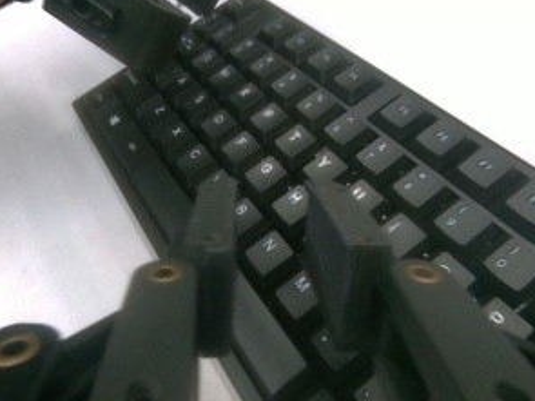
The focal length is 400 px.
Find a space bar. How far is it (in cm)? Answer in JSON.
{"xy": [267, 354], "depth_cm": 12.6}
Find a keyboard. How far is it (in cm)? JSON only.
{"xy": [271, 111], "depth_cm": 17.8}
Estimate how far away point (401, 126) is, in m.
0.156
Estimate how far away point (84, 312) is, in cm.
16.9
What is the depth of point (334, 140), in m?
0.161
